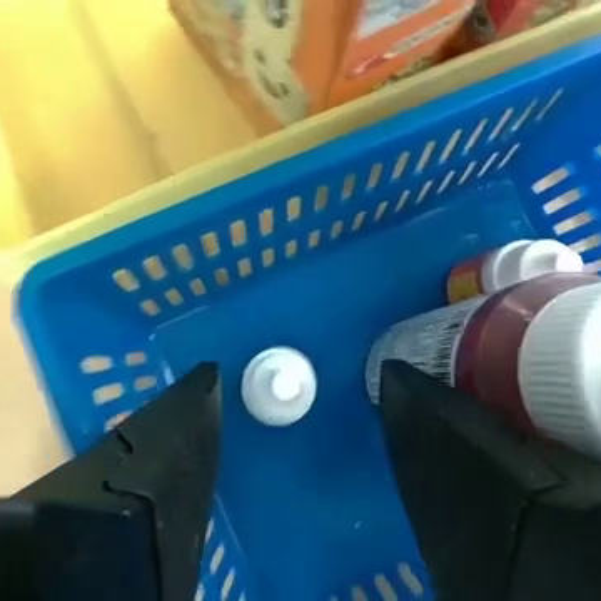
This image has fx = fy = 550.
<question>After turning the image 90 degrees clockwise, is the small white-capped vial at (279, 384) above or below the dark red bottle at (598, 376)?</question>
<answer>above</answer>
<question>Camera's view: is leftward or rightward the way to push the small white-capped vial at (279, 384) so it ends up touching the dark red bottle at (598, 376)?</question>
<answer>rightward</answer>
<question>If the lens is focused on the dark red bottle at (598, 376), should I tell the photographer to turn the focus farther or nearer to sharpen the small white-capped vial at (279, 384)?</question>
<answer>farther</answer>
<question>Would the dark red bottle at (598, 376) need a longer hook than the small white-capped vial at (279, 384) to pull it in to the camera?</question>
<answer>no</answer>
